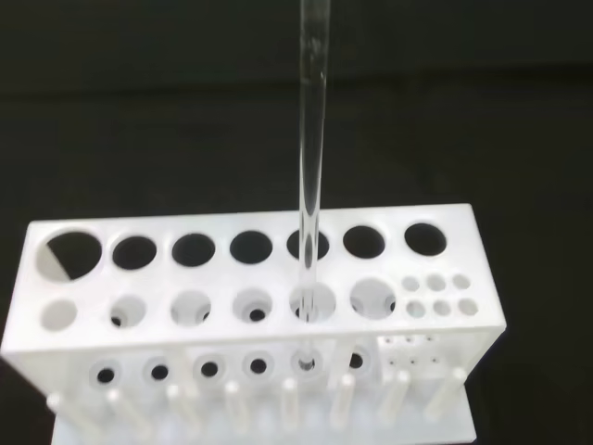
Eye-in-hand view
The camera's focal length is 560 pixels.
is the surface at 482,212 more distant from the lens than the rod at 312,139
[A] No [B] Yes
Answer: [B] Yes
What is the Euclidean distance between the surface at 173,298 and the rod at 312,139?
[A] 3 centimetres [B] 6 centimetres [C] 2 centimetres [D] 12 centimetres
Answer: [D] 12 centimetres
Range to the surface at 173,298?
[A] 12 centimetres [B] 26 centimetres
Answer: [B] 26 centimetres
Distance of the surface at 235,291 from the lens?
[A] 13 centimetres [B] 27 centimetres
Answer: [B] 27 centimetres
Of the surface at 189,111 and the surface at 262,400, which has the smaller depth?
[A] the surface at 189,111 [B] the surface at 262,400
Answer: [B] the surface at 262,400
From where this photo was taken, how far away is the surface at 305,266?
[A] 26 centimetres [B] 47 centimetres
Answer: [A] 26 centimetres
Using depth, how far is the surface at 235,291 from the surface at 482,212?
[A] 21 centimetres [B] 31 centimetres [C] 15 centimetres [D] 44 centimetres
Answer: [A] 21 centimetres
